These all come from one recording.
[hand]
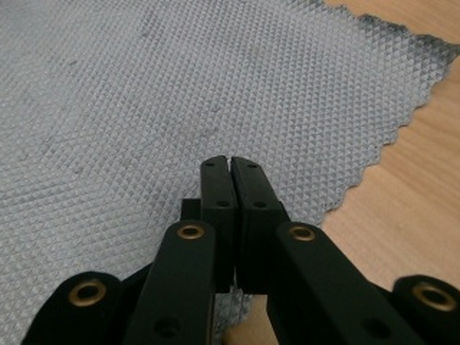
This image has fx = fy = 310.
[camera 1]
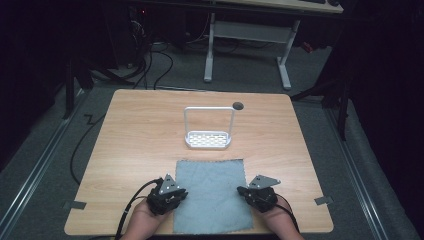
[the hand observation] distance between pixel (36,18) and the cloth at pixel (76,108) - 0.085 m
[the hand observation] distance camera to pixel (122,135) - 0.111 m
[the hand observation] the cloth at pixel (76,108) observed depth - 0.119 m
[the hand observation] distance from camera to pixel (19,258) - 0.086 m
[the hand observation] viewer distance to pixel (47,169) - 0.100 m
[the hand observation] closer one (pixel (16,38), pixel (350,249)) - Pixel (350,249)
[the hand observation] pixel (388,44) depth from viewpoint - 0.155 m
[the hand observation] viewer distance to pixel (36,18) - 0.160 m
